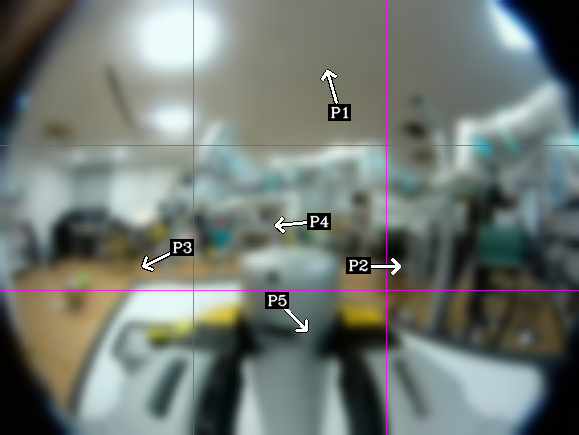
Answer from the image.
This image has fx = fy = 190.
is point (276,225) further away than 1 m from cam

yes

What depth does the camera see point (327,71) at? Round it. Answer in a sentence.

It's roughly 1.6 m from the lens.

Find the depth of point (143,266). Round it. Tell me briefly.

Roughly 3.1 m from the viewpoint.

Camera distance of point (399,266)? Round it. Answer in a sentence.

It's 3.0 m away.

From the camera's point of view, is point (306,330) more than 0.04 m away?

yes

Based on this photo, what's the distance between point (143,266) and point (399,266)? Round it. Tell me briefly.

Roughly 5.0 m.

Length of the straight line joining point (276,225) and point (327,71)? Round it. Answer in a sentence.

It's about 2.0 m.

